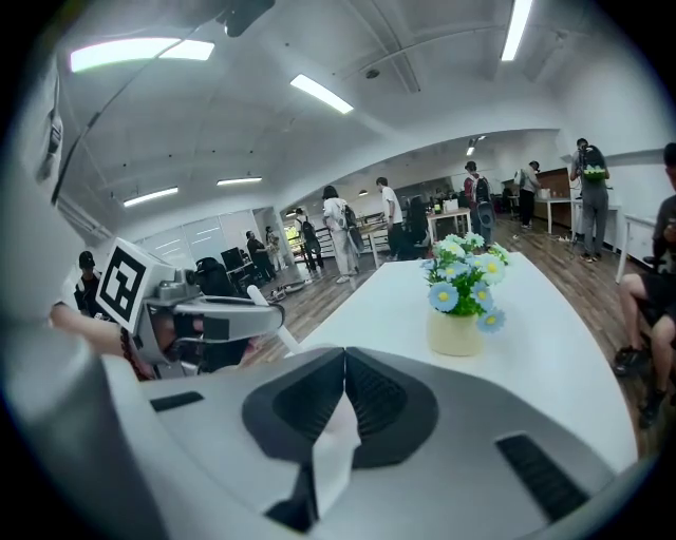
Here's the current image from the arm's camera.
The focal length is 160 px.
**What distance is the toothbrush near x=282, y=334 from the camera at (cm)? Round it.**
15

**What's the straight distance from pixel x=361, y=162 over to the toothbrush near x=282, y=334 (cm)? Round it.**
422

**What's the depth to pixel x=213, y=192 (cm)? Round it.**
379

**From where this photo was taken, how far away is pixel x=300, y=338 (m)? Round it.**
1.64

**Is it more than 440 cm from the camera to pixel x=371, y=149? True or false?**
false

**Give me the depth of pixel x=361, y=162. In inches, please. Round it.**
134

